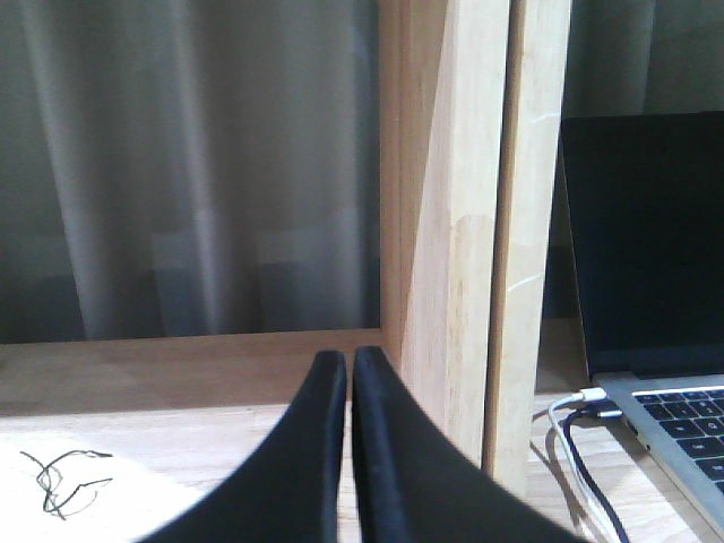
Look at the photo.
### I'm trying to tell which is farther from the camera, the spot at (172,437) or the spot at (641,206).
the spot at (641,206)

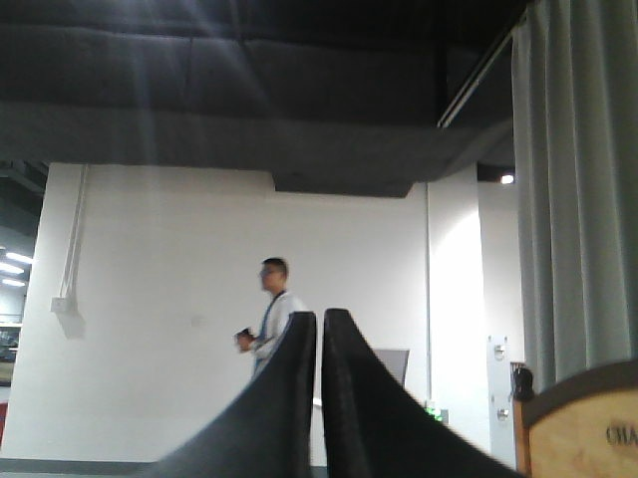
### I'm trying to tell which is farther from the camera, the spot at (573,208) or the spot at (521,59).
the spot at (521,59)

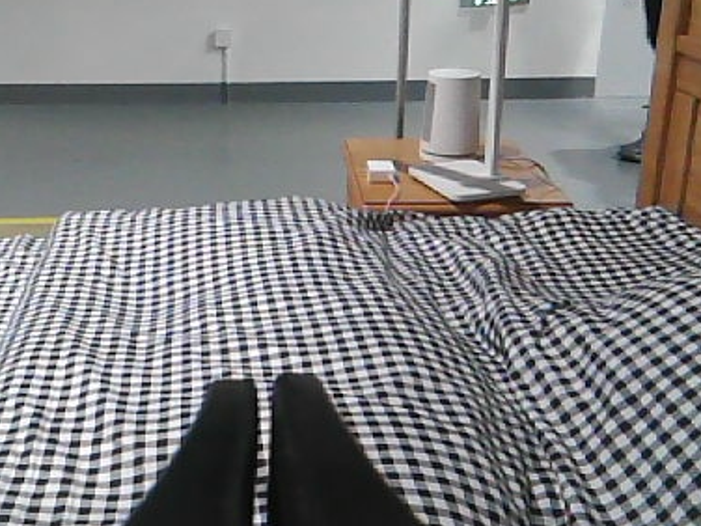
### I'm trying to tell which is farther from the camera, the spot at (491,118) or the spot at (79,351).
the spot at (491,118)

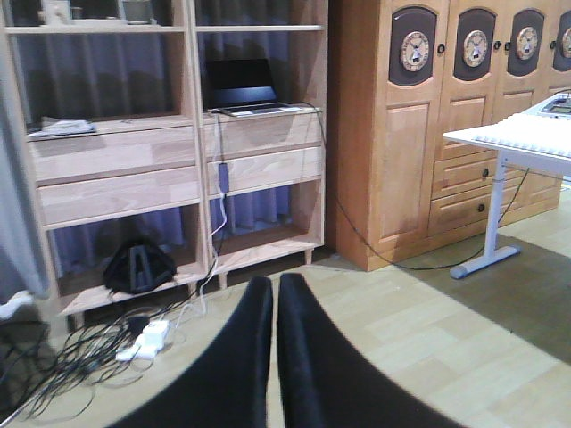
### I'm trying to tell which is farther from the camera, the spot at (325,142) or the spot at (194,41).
the spot at (325,142)

